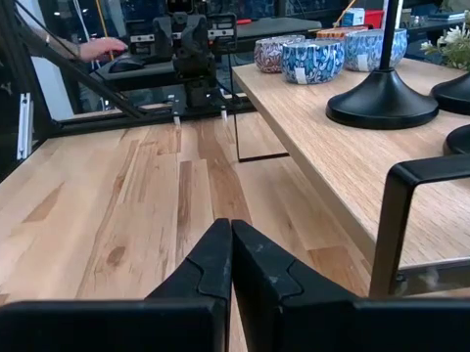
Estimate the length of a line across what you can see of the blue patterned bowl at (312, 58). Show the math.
Real span: about 6.2 cm
Edges: (282, 61), (343, 61)
Span in the image = 343 - 282 = 61 px
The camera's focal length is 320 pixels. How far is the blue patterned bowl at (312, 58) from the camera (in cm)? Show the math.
Distance = focal length * real span / span in the image = 320 * 6.2 / 61 = 32.5 cm
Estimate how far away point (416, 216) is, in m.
0.120
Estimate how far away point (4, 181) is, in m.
0.555
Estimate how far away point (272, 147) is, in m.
0.550
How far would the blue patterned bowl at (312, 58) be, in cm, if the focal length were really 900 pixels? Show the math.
Distance = focal length * real span / span in the image = 900 * 6.2 / 61 = 91.5 cm
